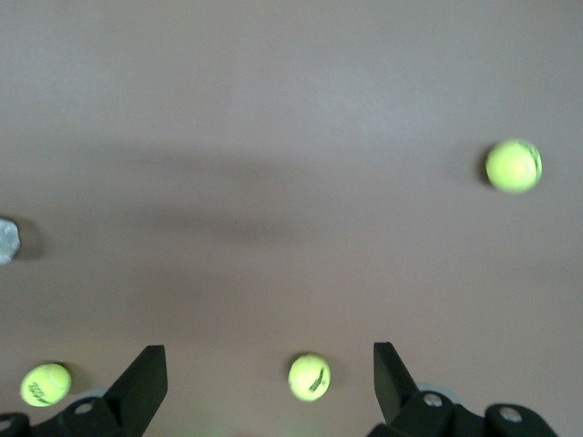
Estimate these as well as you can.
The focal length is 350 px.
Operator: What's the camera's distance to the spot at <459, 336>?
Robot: 59.5 centimetres
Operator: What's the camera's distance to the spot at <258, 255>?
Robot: 57.5 centimetres
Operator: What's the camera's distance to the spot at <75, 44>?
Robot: 50.3 centimetres
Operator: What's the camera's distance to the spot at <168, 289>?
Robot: 59.9 centimetres
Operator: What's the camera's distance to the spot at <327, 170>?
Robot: 53.4 centimetres
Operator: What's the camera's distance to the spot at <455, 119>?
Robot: 50.6 centimetres
